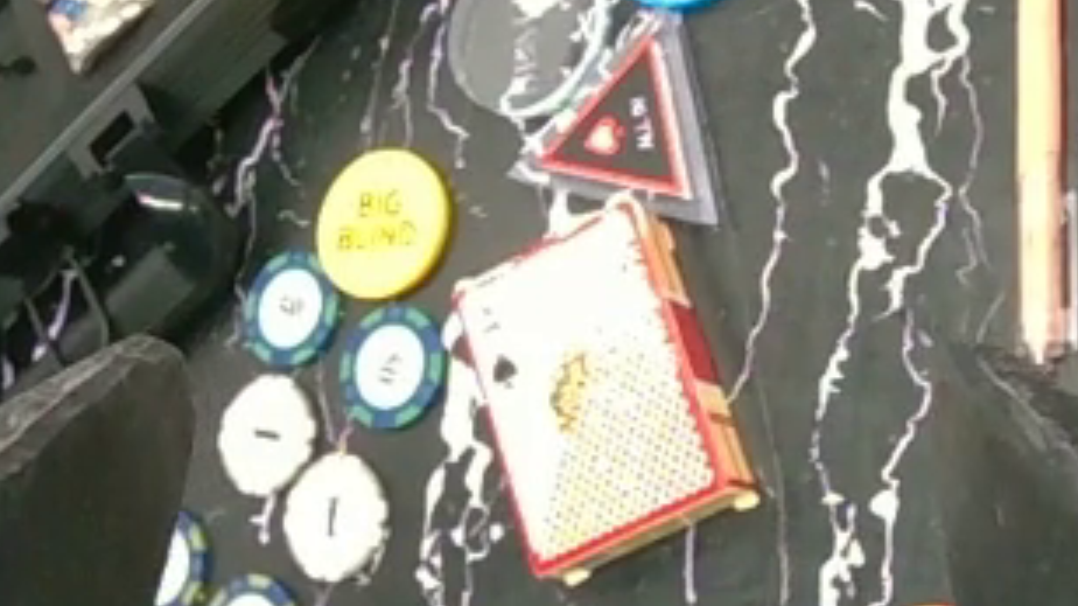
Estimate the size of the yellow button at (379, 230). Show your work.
Real span ≈ 5.0 cm
Opposite edges: (350, 291), (417, 156)
Apparent span = sqrt((417 - 350)^2 + (291 - 156)^2) = 151 px
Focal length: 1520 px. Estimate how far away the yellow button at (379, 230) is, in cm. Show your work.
Distance = focal length * real span / apparent span = 1520 * 5.0 / 151 = 50.3 cm
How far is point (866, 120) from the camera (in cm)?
43.5
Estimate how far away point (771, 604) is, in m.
0.413
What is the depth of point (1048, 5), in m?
0.409
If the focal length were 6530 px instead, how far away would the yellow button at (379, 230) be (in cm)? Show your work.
Distance = focal length * real span / apparent span = 6530 * 5.0 / 151 = 216.2 cm
